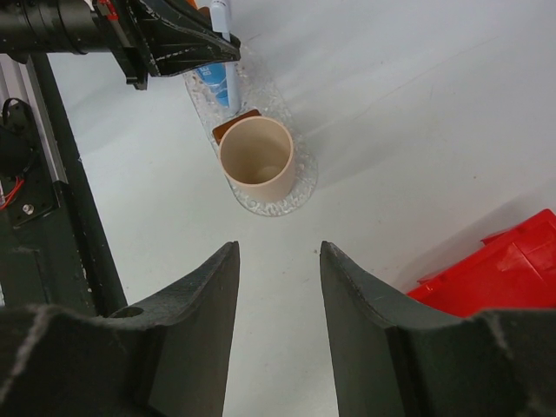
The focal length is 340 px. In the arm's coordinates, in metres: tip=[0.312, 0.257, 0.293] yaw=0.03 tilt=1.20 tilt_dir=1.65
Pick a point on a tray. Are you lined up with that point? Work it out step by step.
Tray: pixel (300, 186)
Going straight down, the gripper lands at: (307, 293)
Offset right in the picture ≈ -0.006 m
Offset up in the picture ≈ 0.135 m
Picture right, in the arm's axes = (cos(yaw), sin(yaw)) = (cos(0.03), sin(0.03)) = (1.000, 0.030)
Picture up, in the arm's axes = (-sin(yaw), cos(yaw)) = (-0.030, 1.000)
Move = offset right · picture right + offset up · picture up = -0.006 · (1.000, 0.030) + 0.135 · (-0.030, 1.000) = (-0.010, 0.135) m
Target = tip + move = (0.312, 0.257) + (-0.010, 0.135) = (0.302, 0.392) m
Length of the move = √((-0.010)² + 0.135²) = 0.135 m
Lined up (within 0.02 m)? 0.135 ≥ 0.02, so no
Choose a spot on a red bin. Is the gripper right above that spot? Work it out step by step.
Red bin: pixel (496, 261)
Going straight down, the gripper lands at: (307, 293)
Offset right in the picture ≈ 0.220 m
Offset up in the picture ≈ 0.032 m
Picture right, in the arm's axes = (cos(yaw), sin(yaw)) = (cos(0.03), sin(0.03)) = (1.000, 0.030)
Picture up, in the arm's axes = (-sin(yaw), cos(yaw)) = (-0.030, 1.000)
Move = offset right · picture right + offset up · picture up = 0.220 · (1.000, 0.030) + 0.032 · (-0.030, 1.000) = (0.219, 0.039) m
Target = tip + move = (0.312, 0.257) + (0.219, 0.039) = (0.531, 0.296) m
Length of the move = √(0.219² + 0.039²) = 0.222 m
Lined up (within 0.02 m)? 0.222 ≥ 0.02, so no
